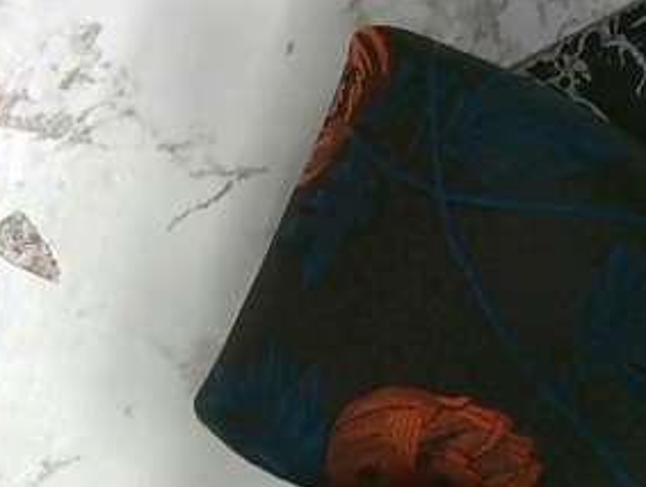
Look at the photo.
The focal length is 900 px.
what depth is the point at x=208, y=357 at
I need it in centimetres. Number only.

14.3

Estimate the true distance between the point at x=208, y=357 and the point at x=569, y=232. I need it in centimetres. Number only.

6.3

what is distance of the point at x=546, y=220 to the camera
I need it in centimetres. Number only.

10.6

